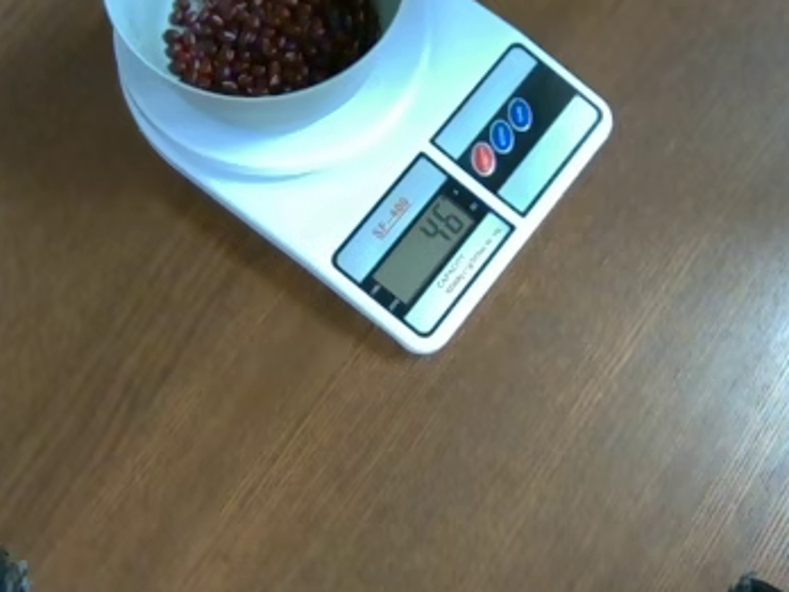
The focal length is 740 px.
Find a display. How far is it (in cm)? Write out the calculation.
Location: (406, 271)
Edges: (390, 290), (460, 206)
Size in the image = sqrt((460 - 390)^2 + (290 - 206)^2) = 109 px
Physical size ≈ 5.1 cm
Distance from the camera = focal length * physical size / size in the image = 740 * 5.1 / 109 = 34.6 cm
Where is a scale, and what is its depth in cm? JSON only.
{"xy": [400, 193], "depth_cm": 33.3}
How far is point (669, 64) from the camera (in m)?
0.374
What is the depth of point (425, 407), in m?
0.334
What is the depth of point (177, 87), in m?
0.277
